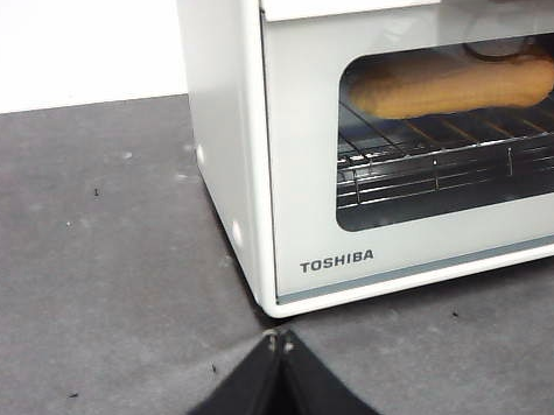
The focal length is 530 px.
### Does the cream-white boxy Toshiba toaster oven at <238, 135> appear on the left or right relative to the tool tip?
Measured against the claw, the cream-white boxy Toshiba toaster oven at <238, 135> lies left.

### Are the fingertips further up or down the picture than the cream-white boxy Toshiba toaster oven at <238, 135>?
In the picture, the fingertips appear further down.

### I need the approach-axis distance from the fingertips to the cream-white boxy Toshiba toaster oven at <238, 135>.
The forward distance from the fingertips along the approach axis to the cream-white boxy Toshiba toaster oven at <238, 135> is 5.3in.

